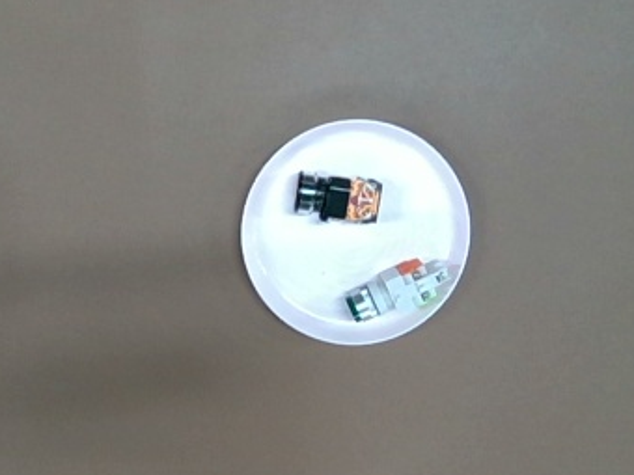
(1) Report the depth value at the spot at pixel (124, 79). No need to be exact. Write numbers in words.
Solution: five hundred seventy-seven millimetres
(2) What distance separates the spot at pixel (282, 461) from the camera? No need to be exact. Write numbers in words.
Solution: six hundred twenty-two millimetres
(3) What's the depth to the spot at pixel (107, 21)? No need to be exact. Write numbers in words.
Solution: five hundred seventy-one millimetres
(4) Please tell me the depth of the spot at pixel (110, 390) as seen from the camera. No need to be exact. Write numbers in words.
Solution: six hundred ten millimetres
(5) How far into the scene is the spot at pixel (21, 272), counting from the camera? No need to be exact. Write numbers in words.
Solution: five hundred ninety-five millimetres
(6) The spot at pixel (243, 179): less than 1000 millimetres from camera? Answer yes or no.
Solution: yes
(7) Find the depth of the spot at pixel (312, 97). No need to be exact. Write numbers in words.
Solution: five hundred eighty-four millimetres
